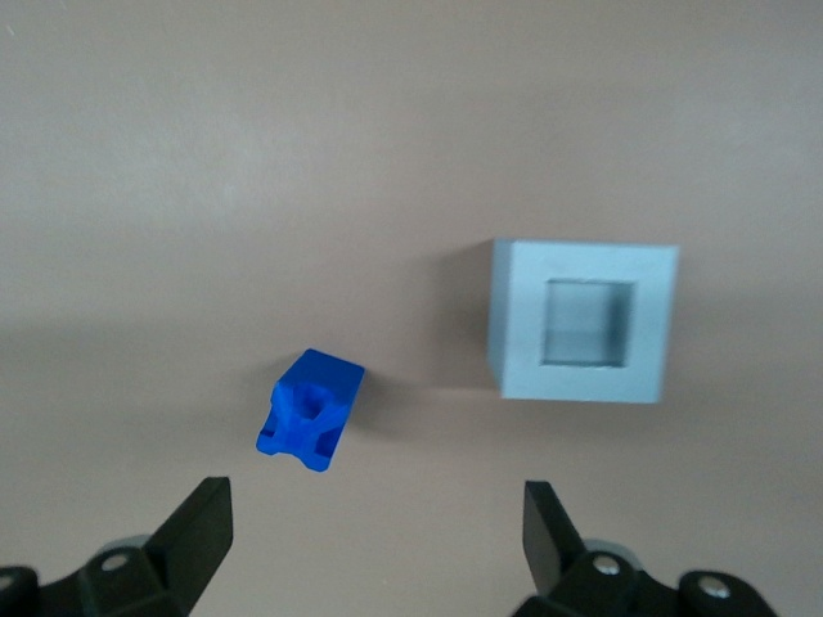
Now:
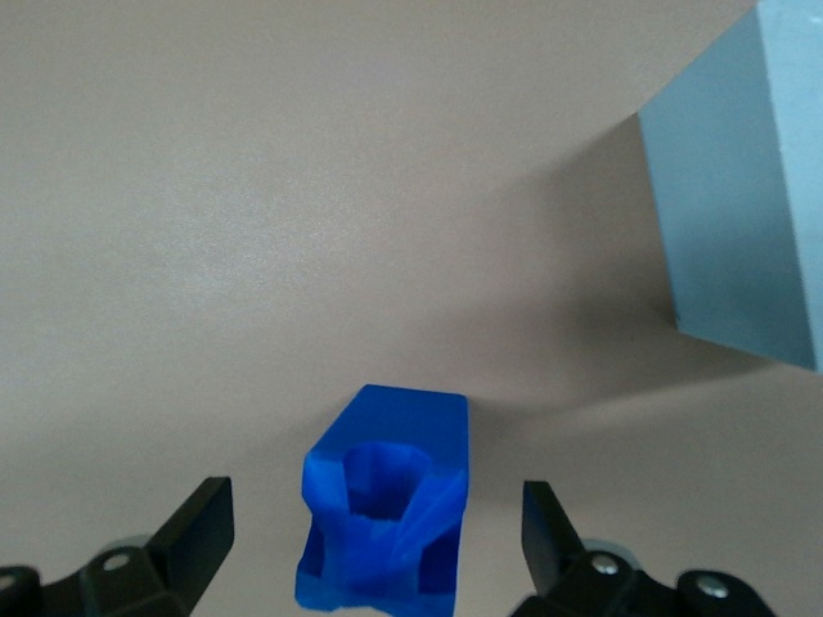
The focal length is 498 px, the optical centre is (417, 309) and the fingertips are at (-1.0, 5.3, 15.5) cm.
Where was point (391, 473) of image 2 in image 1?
[313, 399]
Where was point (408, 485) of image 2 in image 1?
[320, 406]
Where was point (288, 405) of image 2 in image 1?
[261, 349]
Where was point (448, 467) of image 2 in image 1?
[341, 402]
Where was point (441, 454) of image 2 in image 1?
[340, 395]
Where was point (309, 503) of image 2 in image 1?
[273, 404]
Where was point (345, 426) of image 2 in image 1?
[295, 371]
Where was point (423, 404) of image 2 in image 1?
[339, 367]
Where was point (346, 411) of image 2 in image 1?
[296, 363]
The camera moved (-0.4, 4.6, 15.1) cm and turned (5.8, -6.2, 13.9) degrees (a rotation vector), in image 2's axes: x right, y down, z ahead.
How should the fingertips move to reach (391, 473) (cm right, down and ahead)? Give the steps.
Same point in image 1: (313, 399)
Lens distortion: small
Corrected for the turn = (313, 399) rotated by (-5.8, 6.2, -13.9) degrees = (397, 466)
Shift in y = 466 - 473 = -7 px, too small to triangulate
Estimated depth ≈ 14.3 cm
Right of the camera = (x - centre x) * depth / focal length = (391 - 417) * 14.3 / 498 = -0.7 cm
Down from the camera = (y - centre y) * depth / focal length = (473 - 309) * 14.3 / 498 = 4.7 cm
From the fingertips = (right, down, depth) - fingertips = (-0.7, 4.7, 14.3) - (-1.0, 5.3, 15.5) = (0.3, -0.6, -1.2) cm
Between the fingers? yes
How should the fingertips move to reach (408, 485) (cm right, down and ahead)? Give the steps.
Same point in image 1: (320, 406)
Lens distortion: small
Corrected for the turn = (320, 406) rotated by (-5.8, 6.2, -13.9) degrees = (405, 472)
Shift in y = 472 - 485 = -13 px
Pixels from centre = 472 - 309 = 163 px
Depth = (focal length * move down - pixels from centre * move ahead) / shift = (498 * 4.6 - 163 * 15.1) / (-13) = (2290.8 - 2461.3) / (-13) = -170.5 / (-13) = 13.1 cm
Right of the camera = (x - centre x) * depth / focal length = (408 - 417) * 13.1 / 498 = -0.2 cm
Down from the camera = (y - centre y) * depth / focal length = (485 - 309) * 13.1 / 498 = 4.6 cm
From the fingertips = (right, down, depth) - fingertips = (-0.2, 4.6, 13.1) - (-1.0, 5.3, 15.5) = (0.8, -0.7, -2.4) cm
Between the fingers? yes
